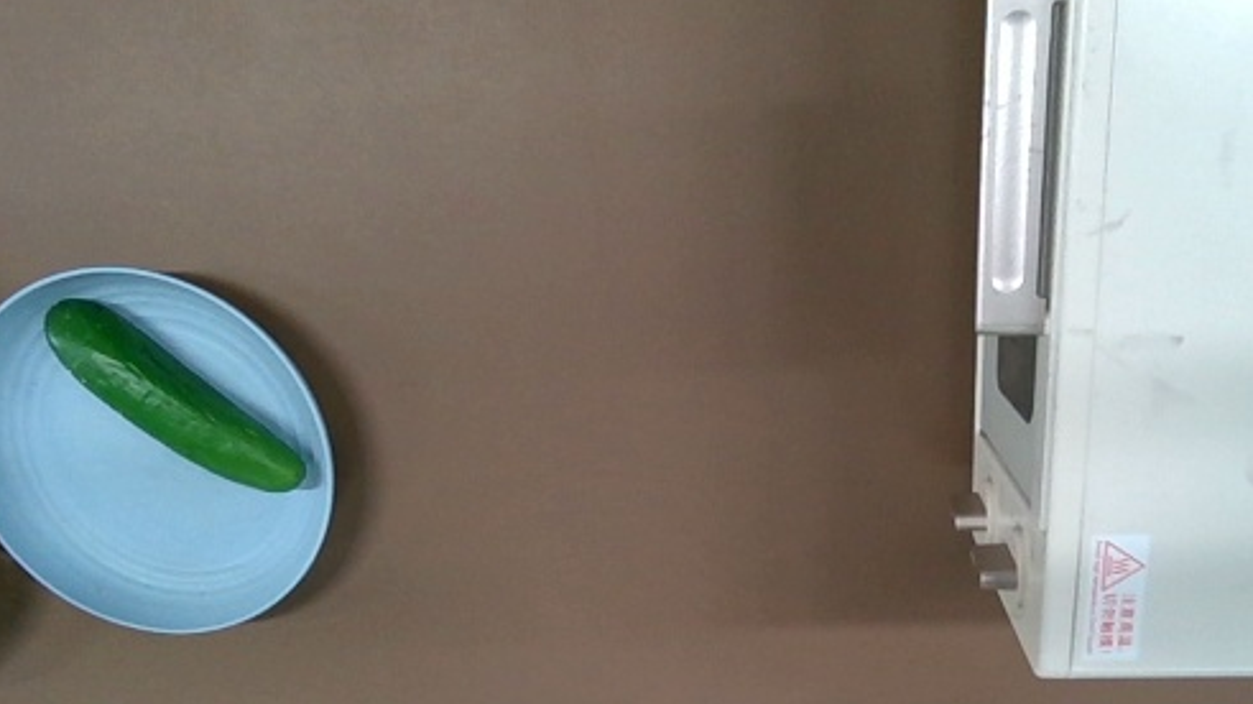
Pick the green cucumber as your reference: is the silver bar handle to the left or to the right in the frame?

Right.

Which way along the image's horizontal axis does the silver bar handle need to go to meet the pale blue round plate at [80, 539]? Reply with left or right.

Left.

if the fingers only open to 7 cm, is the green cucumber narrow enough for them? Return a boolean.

True

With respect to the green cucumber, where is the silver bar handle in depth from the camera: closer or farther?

Closer.

